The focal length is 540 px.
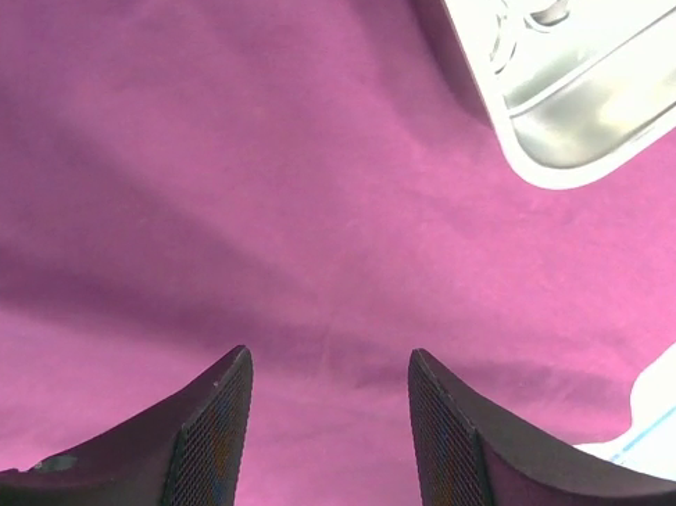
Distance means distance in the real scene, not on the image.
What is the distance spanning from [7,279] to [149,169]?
2.35 inches

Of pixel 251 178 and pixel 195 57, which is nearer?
pixel 195 57

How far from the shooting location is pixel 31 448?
0.685ft

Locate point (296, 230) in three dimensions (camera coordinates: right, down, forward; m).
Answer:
(-0.015, -0.008, 0.198)

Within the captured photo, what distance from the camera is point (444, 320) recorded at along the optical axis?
0.239m

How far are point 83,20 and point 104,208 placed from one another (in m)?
0.055

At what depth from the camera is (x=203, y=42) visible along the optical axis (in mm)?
159

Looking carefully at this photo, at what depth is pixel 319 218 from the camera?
0.649ft

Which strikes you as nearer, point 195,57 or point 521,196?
point 195,57

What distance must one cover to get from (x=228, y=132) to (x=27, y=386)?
121 mm

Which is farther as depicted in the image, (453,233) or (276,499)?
(276,499)

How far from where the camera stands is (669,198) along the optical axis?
0.242 metres

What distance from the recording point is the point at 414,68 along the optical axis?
0.181 m

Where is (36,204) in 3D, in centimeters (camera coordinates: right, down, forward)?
(-9.3, -1.5, 16.7)

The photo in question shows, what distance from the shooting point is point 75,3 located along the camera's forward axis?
5.71 inches

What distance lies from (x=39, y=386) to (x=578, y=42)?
229mm

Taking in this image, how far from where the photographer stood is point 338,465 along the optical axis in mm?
265

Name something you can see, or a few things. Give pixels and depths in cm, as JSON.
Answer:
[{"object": "large deep-purple cloth", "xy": [228, 160], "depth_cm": 17.8}]
